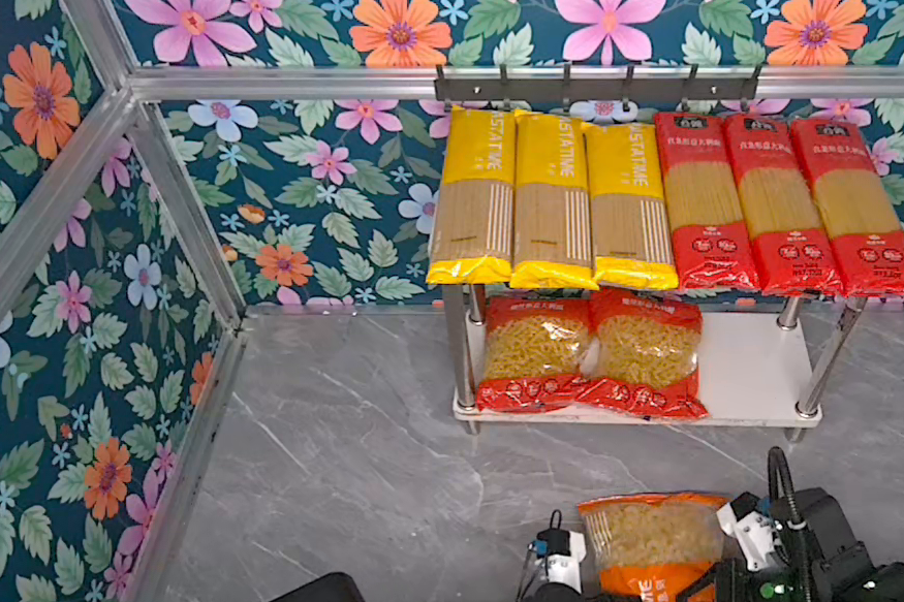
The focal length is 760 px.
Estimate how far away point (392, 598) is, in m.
0.953
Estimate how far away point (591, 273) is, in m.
0.756
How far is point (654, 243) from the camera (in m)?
0.782
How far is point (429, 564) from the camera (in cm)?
96.3
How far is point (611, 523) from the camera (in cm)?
94.8
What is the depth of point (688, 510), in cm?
96.3
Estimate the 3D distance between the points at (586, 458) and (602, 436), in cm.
4.6
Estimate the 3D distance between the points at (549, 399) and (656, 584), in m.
0.273
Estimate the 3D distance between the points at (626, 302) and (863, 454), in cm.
39.5
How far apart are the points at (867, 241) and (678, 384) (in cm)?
31.6
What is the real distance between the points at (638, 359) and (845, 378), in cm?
34.6
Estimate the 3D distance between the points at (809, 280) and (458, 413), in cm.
50.0
